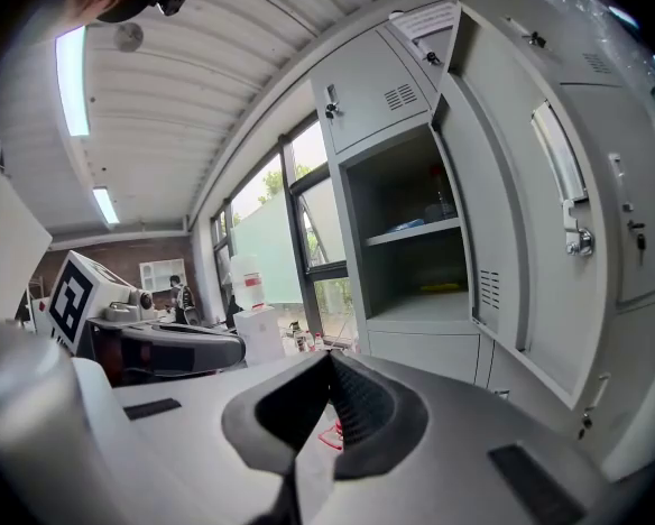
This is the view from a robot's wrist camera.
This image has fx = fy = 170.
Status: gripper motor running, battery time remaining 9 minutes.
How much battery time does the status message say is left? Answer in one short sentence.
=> The battery has 9 minutes remaining.
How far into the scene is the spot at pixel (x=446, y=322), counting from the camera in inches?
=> 11 inches
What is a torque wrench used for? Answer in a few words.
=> Tightening bolts to a set torque
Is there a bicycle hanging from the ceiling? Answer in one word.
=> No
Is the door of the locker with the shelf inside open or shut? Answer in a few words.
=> It is open.
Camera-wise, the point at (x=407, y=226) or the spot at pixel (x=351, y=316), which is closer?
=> the point at (x=407, y=226)
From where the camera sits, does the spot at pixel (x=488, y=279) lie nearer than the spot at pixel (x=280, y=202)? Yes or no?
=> yes
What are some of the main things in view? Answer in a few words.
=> Grey lockers, windows, ceiling lights, a gripper
